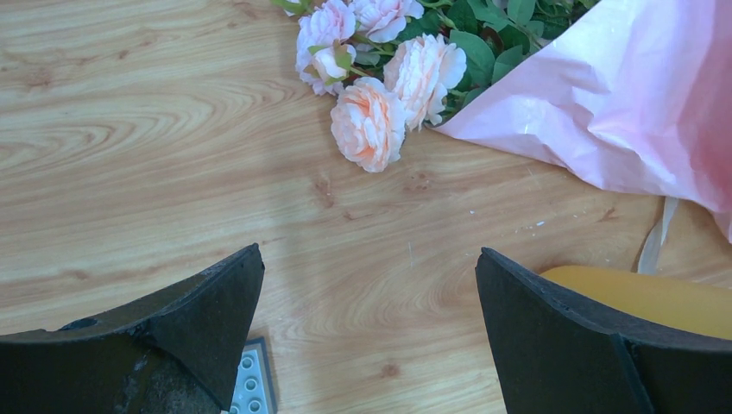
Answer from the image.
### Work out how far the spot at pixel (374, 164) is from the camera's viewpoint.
30.3 centimetres

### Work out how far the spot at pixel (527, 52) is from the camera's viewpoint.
31.7 centimetres

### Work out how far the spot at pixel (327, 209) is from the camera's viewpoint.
33.2 centimetres

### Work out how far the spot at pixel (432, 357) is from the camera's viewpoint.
33.4 centimetres

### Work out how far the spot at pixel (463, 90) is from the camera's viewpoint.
31.3 centimetres

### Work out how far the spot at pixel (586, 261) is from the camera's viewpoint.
36.2 centimetres

